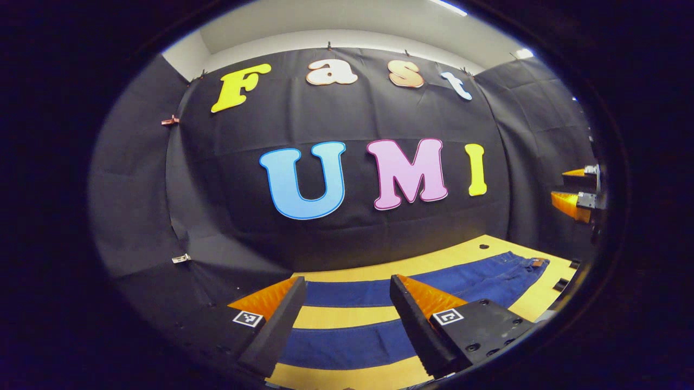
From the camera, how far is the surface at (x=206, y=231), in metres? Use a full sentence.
The surface at (x=206, y=231) is at a depth of 0.556 metres.
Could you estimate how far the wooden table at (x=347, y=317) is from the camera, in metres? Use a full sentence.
The wooden table at (x=347, y=317) appears at a camera distance of 0.408 metres.
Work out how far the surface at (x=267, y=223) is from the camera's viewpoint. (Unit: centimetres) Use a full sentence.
Measured from the camera, the surface at (x=267, y=223) is 63.5 centimetres away.
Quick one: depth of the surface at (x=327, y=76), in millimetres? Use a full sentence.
In this image, the depth of the surface at (x=327, y=76) is roughly 620 millimetres.
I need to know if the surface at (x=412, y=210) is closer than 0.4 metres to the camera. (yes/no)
No
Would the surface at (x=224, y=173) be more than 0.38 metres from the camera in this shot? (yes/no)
Yes
